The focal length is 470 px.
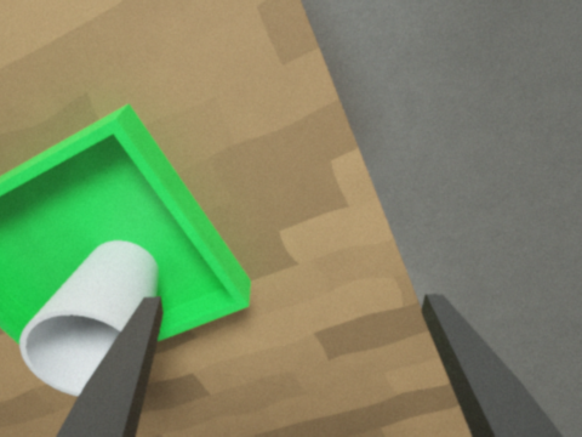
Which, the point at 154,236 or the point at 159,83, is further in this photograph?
the point at 154,236

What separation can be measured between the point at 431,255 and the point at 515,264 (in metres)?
0.244

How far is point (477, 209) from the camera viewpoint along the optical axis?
1282mm

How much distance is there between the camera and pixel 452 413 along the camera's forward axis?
40.1cm

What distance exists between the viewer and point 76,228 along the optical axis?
0.972 ft

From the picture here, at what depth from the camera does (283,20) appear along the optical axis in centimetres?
23.8

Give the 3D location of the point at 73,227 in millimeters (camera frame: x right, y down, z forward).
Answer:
(-141, 6, 296)

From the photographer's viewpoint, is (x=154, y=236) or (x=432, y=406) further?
(x=432, y=406)

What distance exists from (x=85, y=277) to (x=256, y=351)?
15.2 centimetres

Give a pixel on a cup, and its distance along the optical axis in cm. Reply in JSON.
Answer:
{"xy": [93, 295], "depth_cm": 24.4}

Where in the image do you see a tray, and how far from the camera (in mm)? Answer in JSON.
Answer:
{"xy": [79, 219], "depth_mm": 292}

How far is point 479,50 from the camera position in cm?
106.9

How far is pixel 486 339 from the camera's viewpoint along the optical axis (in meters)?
1.533

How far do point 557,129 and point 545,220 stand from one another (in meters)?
0.260

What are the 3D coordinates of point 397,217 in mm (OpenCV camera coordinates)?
(285, -2, 1291)

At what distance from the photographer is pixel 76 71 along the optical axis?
24.7cm

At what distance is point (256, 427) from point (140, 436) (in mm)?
107

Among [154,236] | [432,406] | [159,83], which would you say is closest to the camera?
[159,83]

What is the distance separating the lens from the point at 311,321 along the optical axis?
345mm
